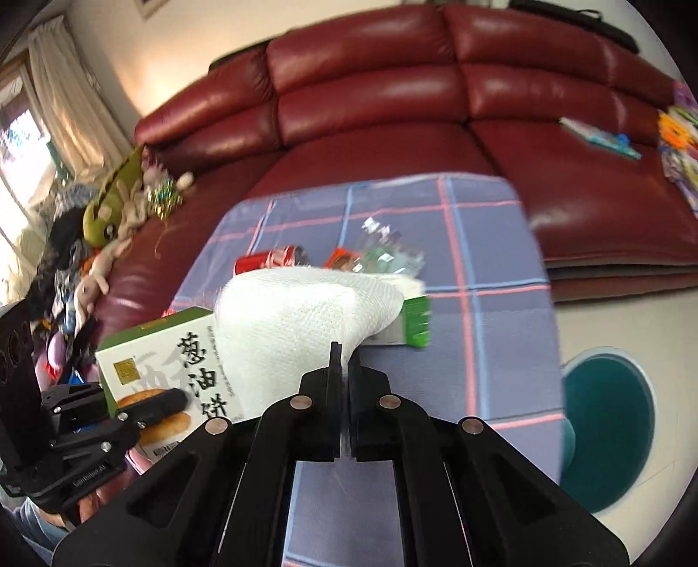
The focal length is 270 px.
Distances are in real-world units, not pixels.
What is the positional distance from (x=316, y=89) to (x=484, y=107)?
2.034 feet

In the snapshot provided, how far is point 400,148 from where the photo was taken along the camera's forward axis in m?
0.67

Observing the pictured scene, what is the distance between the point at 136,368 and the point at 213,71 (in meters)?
1.30

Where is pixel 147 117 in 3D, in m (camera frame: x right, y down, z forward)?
(-1.049, -0.902, 0.950)

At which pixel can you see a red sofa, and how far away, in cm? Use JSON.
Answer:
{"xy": [392, 87], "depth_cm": 73.6}

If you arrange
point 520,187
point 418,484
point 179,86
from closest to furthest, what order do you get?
point 418,484, point 520,187, point 179,86

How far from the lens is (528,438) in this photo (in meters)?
0.17

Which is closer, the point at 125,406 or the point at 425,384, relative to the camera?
the point at 125,406

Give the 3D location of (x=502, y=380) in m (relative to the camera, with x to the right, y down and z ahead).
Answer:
(0.159, 0.095, 0.217)

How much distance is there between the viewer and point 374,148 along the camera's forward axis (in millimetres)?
701

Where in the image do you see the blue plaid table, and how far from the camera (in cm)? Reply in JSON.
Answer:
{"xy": [488, 271], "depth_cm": 29.5}

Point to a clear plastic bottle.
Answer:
(384, 253)

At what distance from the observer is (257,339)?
0.16m

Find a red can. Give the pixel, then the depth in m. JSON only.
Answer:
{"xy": [271, 259], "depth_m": 0.335}

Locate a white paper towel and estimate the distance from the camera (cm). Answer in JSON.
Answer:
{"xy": [296, 314], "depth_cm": 15.5}

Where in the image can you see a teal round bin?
(611, 428)

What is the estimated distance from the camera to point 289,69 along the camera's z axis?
771 millimetres

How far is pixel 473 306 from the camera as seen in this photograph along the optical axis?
0.902 feet

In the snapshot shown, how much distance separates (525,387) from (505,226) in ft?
0.75

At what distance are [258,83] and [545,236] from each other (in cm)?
110.9

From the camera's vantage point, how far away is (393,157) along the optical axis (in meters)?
0.64

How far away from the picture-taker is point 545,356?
0.693 ft

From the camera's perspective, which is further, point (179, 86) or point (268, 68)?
point (179, 86)
